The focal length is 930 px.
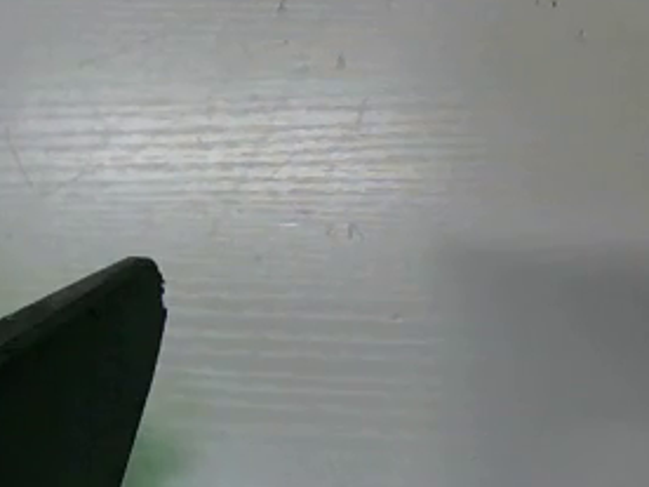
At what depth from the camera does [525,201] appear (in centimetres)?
23.2

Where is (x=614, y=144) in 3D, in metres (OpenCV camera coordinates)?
(0.073, -0.025, 0.224)

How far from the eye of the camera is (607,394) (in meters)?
0.229

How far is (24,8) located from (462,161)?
13.7 cm

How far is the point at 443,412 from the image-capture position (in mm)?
244

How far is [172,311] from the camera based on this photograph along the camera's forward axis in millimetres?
267

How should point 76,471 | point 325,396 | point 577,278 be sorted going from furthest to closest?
point 325,396 → point 577,278 → point 76,471

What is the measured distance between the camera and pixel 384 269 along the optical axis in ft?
0.807

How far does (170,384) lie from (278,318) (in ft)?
0.122

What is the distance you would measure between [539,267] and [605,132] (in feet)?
0.125

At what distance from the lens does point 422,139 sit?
0.788 ft

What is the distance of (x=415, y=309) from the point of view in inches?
9.61

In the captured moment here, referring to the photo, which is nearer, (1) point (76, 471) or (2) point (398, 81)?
(1) point (76, 471)

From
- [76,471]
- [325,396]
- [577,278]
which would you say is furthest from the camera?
[325,396]

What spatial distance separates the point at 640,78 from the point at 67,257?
167 millimetres

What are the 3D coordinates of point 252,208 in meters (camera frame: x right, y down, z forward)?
(-0.019, -0.010, 0.257)

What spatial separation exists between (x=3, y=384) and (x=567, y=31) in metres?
0.167

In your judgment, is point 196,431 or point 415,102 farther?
point 196,431

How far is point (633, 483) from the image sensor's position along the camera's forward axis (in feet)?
0.750

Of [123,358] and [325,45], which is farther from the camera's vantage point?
[325,45]

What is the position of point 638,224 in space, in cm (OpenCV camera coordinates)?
(7.8, -0.5, 22.3)

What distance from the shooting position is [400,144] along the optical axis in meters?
0.242

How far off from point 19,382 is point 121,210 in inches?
6.44
